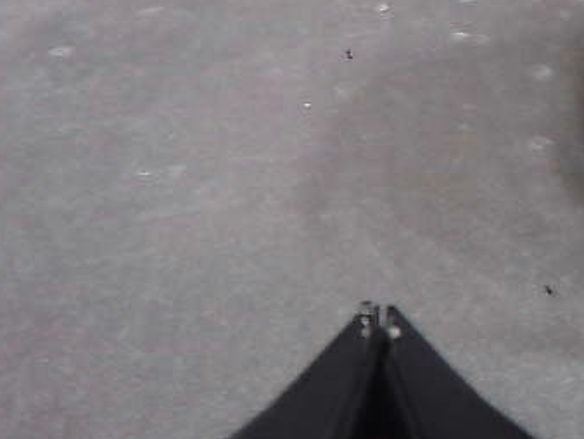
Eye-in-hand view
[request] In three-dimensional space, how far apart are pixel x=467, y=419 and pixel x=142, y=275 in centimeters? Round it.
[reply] 27cm.
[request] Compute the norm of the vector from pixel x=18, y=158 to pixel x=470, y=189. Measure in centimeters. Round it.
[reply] 25cm.
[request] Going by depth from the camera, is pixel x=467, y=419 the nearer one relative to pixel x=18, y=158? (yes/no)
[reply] Yes.
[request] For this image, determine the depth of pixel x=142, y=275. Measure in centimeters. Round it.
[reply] 35cm.
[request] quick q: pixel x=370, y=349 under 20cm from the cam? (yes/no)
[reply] Yes.
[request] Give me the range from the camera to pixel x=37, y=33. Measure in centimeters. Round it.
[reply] 63cm.
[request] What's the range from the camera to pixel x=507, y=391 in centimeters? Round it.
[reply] 26cm.
